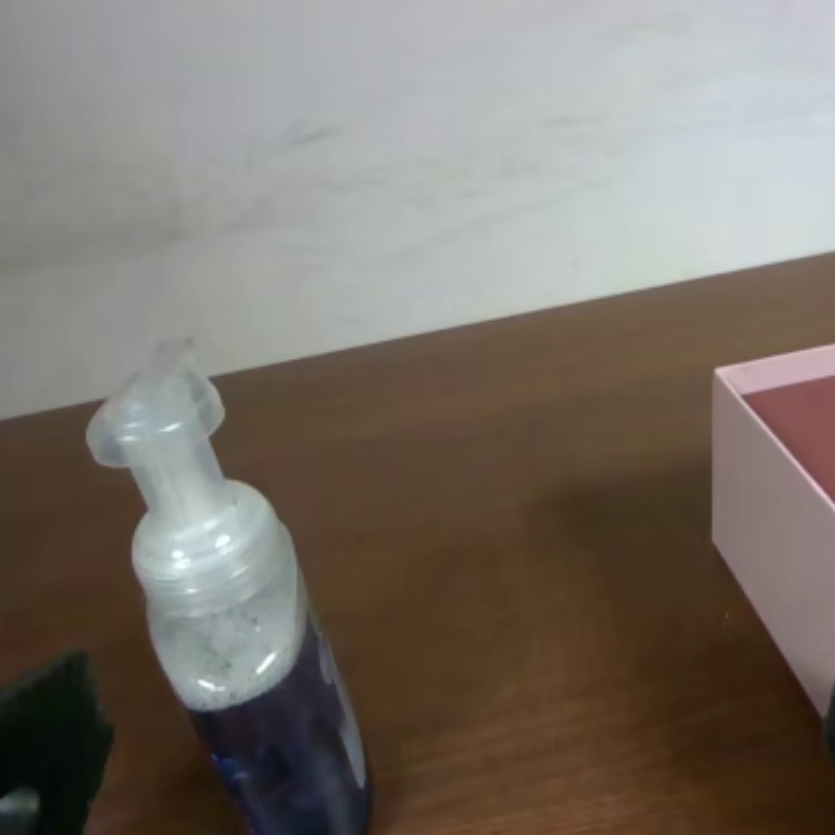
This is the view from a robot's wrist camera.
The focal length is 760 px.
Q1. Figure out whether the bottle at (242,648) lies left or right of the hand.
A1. left

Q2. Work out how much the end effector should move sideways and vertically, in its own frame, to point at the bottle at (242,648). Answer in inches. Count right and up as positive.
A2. [-2.4, -2.9]

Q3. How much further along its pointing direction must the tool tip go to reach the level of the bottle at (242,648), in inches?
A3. 3.3

